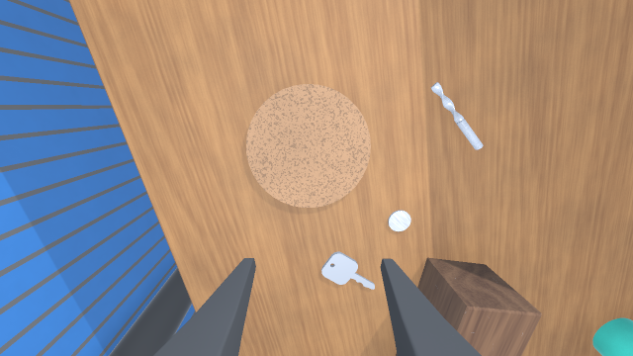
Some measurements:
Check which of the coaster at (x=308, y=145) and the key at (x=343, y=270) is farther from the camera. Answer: The key, by depth.
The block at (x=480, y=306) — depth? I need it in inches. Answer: Close to 7.0 in.
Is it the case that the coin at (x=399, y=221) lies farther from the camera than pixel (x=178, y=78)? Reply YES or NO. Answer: YES
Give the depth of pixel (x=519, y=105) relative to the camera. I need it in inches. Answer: I'd say 7.8 in.
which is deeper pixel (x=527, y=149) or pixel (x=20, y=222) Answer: It would be pixel (x=20, y=222).
